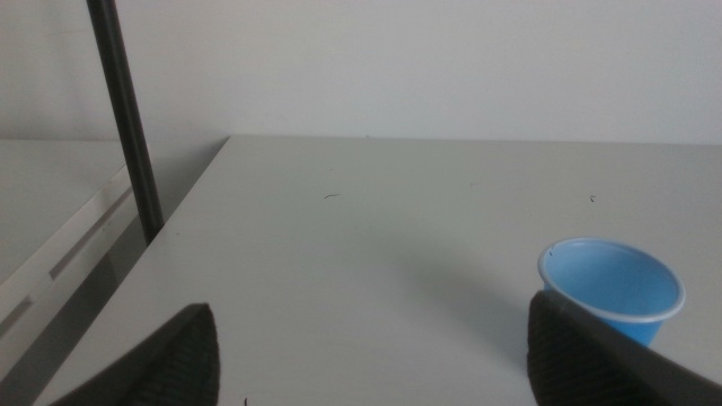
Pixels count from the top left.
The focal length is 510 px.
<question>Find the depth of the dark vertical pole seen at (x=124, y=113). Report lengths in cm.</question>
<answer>41.9 cm</answer>
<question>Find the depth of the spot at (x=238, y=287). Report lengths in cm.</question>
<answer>38.7 cm</answer>
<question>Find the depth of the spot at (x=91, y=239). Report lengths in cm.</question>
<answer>51.1 cm</answer>
